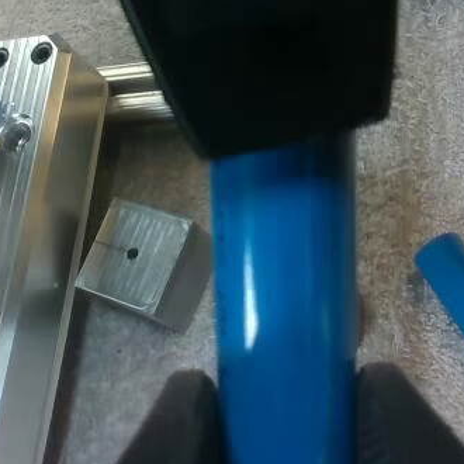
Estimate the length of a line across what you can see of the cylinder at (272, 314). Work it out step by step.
Physical size ≈ 1.5 cm
Edge pixels: (215, 316), (356, 312)
Size in the image = √((356 - 215)² + (316 - 312)²) = 141 px
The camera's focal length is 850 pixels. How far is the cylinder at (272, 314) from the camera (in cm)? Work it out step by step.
Depth = focal length × physical size / size in the image = 850 × 1.5 / 141 = 9.0 cm
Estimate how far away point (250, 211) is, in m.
0.087
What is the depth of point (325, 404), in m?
0.091
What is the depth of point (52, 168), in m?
0.338
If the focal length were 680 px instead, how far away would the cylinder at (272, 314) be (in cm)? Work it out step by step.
Depth = focal length × physical size / size in the image = 680 × 1.5 / 141 = 7.2 cm
